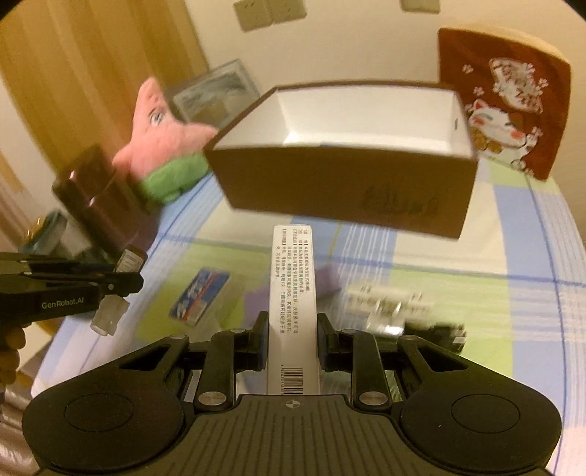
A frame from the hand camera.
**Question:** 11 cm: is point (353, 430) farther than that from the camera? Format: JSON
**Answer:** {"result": false}

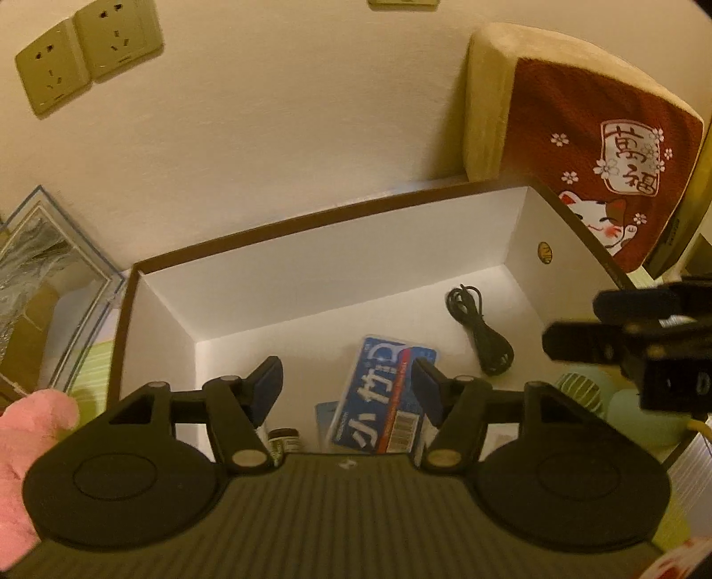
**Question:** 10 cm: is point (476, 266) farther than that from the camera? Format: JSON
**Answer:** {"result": true}

